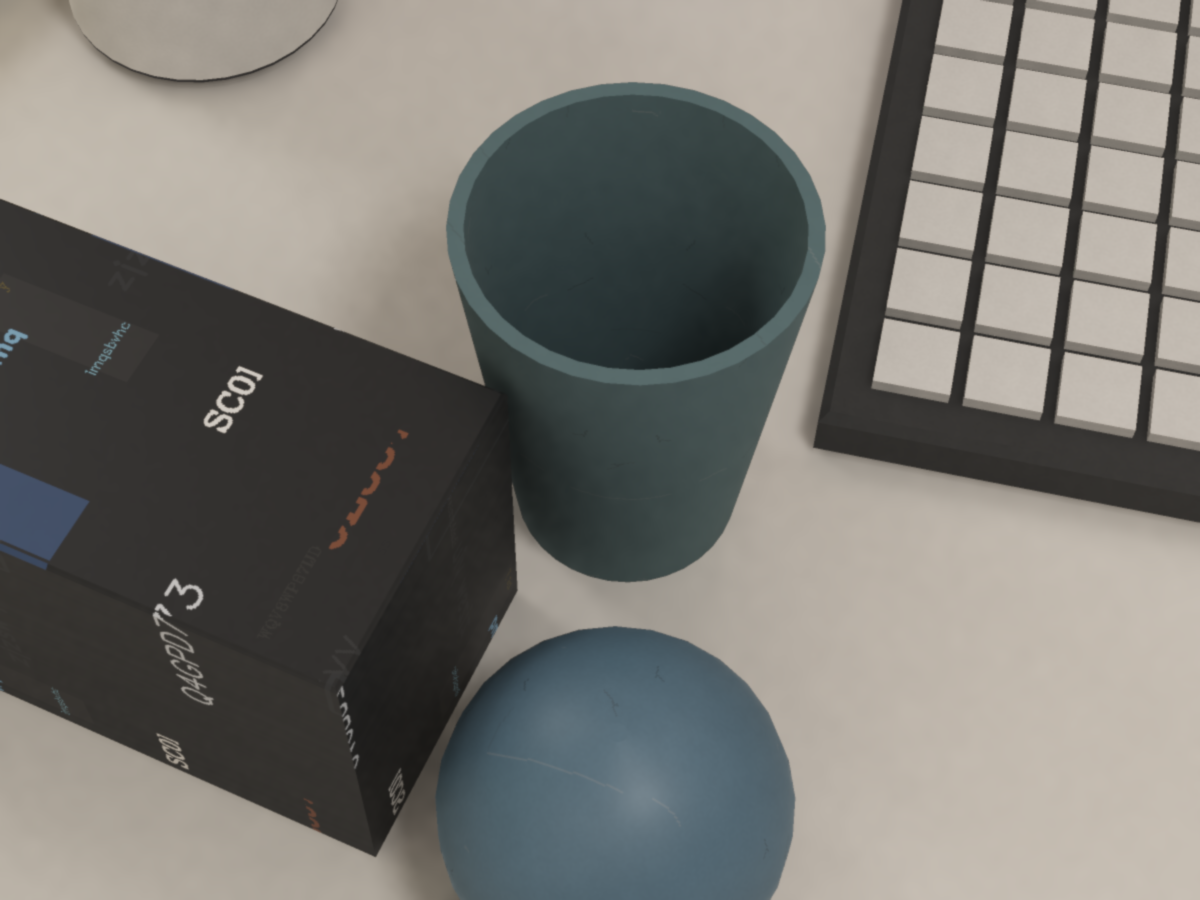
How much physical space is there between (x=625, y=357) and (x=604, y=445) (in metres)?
0.070

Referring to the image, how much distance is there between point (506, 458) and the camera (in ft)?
1.216

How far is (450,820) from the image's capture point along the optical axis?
13.64 inches

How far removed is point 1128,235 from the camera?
0.446m

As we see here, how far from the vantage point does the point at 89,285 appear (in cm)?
36.5

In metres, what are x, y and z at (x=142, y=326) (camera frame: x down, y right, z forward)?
(-0.022, -0.080, 0.361)

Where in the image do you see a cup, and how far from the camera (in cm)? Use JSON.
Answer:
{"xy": [633, 283], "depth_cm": 41.1}

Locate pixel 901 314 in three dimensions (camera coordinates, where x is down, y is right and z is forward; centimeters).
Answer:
(-2.9, 6.4, 43.6)

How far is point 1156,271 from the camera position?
44.4 centimetres

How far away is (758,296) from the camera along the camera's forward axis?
0.390m

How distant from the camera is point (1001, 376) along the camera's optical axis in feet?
1.398

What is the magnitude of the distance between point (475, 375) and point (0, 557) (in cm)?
13.1

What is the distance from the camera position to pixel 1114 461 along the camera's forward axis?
419mm

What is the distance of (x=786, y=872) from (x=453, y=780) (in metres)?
0.076

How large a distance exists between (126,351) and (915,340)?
165 millimetres

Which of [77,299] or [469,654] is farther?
[469,654]

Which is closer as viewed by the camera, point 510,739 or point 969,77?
point 510,739

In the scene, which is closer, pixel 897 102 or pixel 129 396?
pixel 129 396
